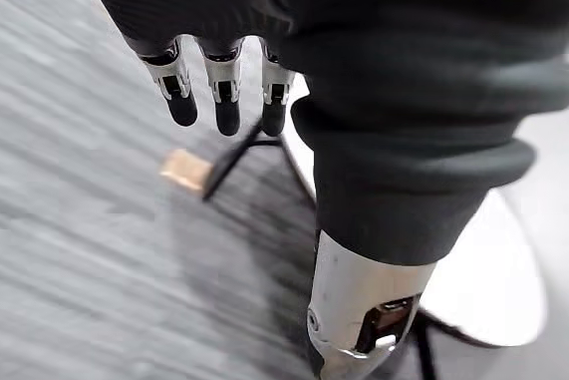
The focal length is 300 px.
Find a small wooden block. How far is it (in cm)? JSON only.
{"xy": [182, 168], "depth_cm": 87.9}
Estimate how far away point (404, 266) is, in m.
0.11
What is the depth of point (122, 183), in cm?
76.2
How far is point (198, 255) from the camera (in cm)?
76.4
